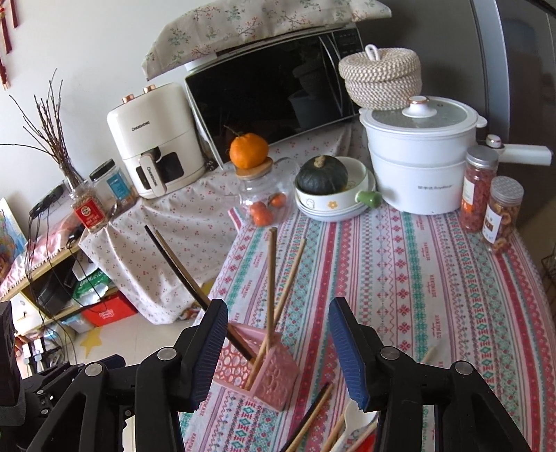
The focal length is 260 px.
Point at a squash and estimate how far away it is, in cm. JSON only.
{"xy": [323, 175], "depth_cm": 47.7}
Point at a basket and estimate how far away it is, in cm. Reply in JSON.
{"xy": [381, 79], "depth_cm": 36.9}
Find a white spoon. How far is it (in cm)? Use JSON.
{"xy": [358, 419], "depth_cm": 23.1}
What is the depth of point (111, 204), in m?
0.659
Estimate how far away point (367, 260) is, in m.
0.417
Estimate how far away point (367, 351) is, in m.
0.079
